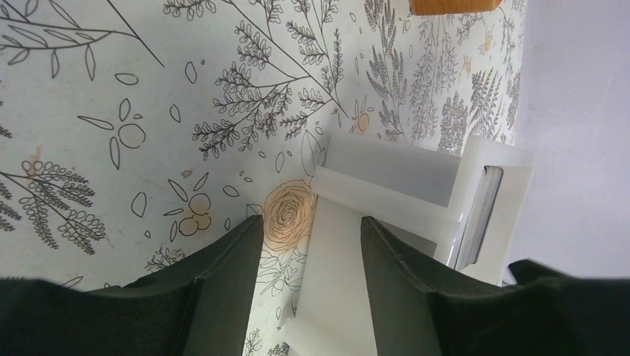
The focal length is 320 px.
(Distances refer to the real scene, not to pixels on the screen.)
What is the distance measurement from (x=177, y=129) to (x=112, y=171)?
25 mm

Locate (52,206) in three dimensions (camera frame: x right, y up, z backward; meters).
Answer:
(-0.077, -0.007, -0.092)

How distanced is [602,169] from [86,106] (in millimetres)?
576

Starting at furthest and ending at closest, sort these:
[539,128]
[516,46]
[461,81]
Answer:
[539,128] > [516,46] > [461,81]

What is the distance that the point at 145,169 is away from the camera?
109mm

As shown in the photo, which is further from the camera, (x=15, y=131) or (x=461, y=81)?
(x=461, y=81)

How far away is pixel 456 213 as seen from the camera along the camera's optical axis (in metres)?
0.118

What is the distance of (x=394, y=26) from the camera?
18.6cm

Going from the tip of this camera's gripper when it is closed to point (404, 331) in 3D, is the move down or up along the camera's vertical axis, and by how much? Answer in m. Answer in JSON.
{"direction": "down", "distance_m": 0.019}

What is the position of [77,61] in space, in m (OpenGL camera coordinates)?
(-0.066, 0.033, -0.088)

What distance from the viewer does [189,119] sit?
0.376ft

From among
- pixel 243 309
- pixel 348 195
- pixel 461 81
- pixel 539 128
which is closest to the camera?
pixel 243 309

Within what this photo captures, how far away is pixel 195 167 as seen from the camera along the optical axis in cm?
12.1

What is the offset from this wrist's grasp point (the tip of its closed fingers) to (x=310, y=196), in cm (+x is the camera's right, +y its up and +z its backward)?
(-0.1, 1.1, -2.3)

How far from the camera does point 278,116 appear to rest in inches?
5.63

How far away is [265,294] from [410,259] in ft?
0.334

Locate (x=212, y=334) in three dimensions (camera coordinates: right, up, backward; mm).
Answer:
(-26, -39, -80)

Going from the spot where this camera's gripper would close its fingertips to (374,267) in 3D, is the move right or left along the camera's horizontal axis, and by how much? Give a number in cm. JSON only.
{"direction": "right", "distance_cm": 2.4}

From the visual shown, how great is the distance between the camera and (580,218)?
51.4 cm

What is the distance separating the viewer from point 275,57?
0.439ft

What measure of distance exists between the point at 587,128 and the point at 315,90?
0.441 m

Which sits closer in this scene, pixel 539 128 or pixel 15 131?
pixel 15 131

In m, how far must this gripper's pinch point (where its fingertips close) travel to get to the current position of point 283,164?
0.030

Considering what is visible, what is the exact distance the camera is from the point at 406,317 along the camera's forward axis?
0.077m

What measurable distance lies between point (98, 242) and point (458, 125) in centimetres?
29.1

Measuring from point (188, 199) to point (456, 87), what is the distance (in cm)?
24.1

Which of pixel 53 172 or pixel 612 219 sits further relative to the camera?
pixel 612 219
